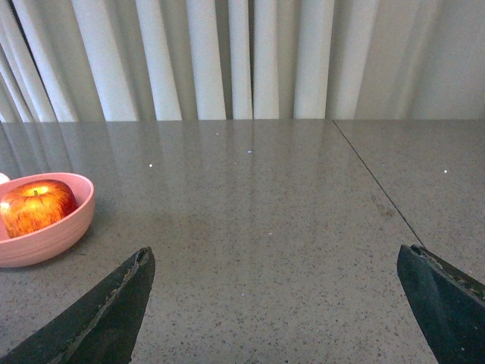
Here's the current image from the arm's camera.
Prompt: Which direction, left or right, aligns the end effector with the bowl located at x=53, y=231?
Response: left

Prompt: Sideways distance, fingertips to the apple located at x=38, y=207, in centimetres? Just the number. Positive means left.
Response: 21.4

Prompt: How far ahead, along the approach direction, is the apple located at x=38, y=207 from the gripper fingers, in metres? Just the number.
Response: 0.172

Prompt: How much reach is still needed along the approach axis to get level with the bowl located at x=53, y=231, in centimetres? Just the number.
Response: 14.7

